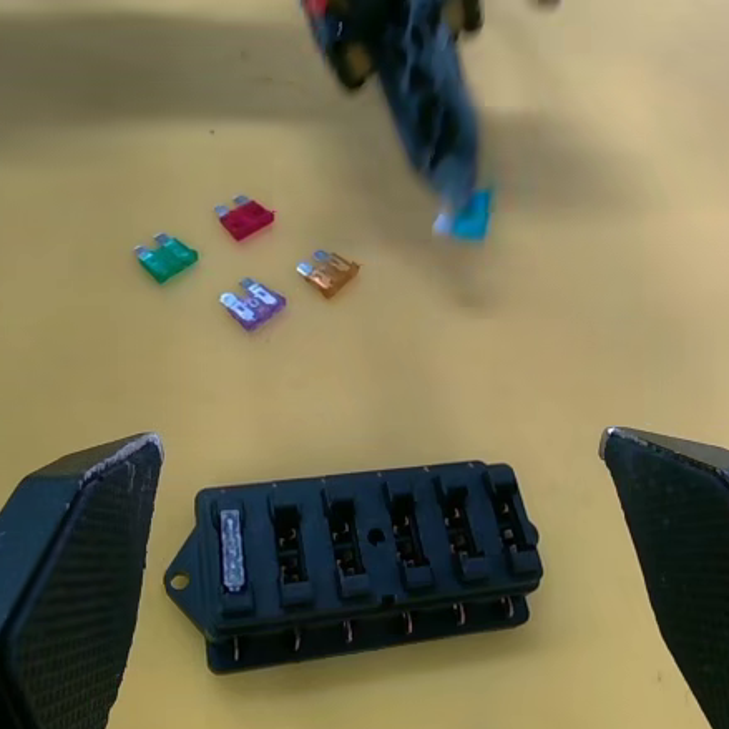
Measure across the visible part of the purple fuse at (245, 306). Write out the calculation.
True size ≈ 1.7 cm
Opposite edges: (232, 317), (268, 289)
Size in pixels = √((268 - 232)² + (317 - 289)²) = 46 px
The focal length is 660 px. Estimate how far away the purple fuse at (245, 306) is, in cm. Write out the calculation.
Depth = focal length · true size / size in pixels = 660 · 1.7 / 46 = 24.4 cm
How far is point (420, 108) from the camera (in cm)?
23.2
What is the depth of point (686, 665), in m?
0.083
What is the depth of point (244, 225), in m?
0.251
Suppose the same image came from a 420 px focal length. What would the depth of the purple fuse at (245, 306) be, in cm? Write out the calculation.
Depth = focal length · true size / size in pixels = 420 · 1.7 / 46 = 15.5 cm
